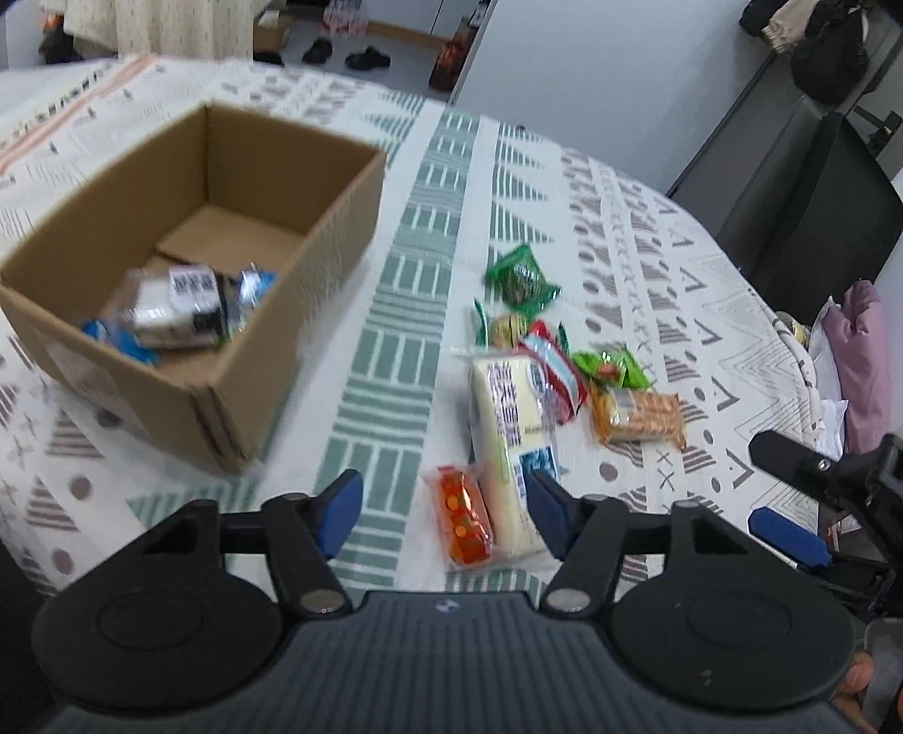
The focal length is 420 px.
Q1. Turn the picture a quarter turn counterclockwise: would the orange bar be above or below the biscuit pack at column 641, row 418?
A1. below

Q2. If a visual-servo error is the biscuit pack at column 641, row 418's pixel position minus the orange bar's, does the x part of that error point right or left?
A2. right

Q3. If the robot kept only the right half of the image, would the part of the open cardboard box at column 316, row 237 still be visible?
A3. no

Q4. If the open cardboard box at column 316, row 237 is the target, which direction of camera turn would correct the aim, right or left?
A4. left

